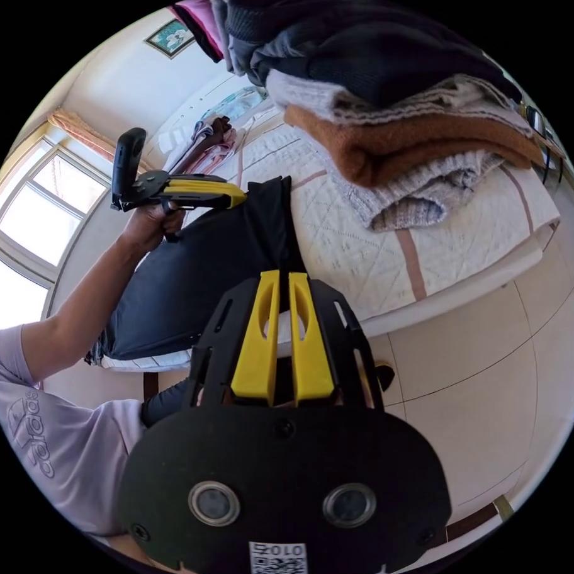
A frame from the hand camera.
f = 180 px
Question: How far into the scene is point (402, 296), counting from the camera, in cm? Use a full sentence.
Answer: Point (402, 296) appears at a camera distance of 15.7 cm.

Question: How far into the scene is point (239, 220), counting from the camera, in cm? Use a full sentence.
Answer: Point (239, 220) appears at a camera distance of 23.4 cm.

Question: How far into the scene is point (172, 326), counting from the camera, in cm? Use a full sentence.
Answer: Point (172, 326) appears at a camera distance of 28.3 cm.

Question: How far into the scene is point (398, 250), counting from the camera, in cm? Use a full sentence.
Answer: Point (398, 250) appears at a camera distance of 14.4 cm.

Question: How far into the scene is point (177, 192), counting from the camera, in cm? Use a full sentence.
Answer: Point (177, 192) appears at a camera distance of 18.1 cm.

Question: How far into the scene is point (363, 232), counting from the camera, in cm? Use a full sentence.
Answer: Point (363, 232) appears at a camera distance of 15.4 cm.

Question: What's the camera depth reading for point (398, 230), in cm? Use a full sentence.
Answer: The estimated depth of point (398, 230) from the camera is 13.9 cm.

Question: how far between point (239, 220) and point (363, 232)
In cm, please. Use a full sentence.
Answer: The direct distance between point (239, 220) and point (363, 232) works out to 16.5 cm.

